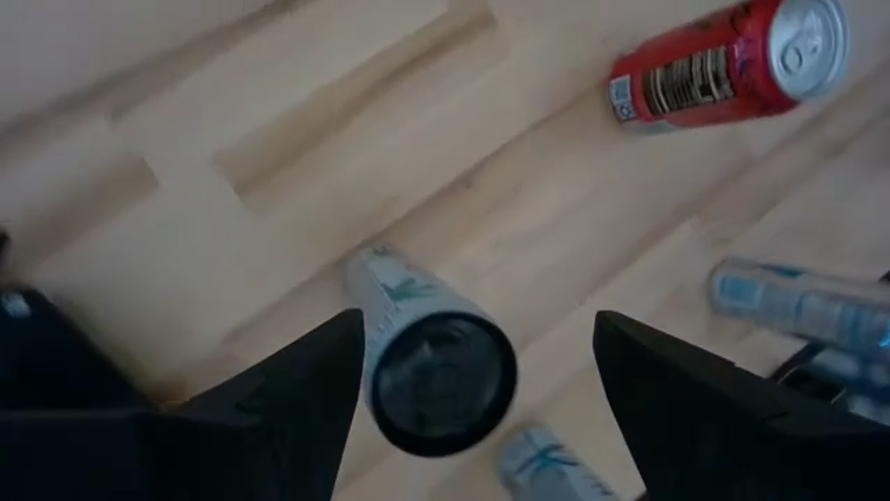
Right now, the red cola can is 0.221 m from the gripper tips.
